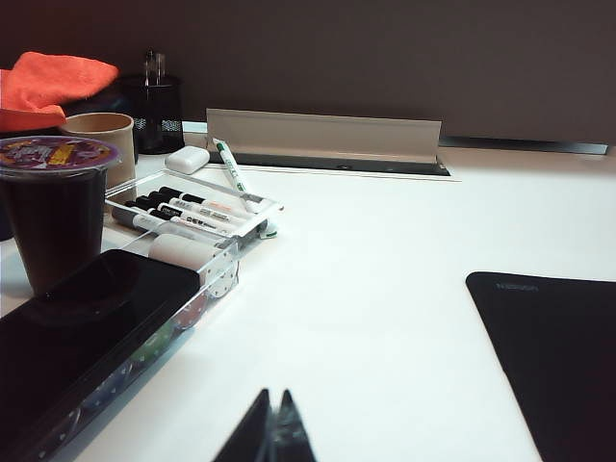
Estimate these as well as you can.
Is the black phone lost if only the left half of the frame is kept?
no
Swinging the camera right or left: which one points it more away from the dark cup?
right
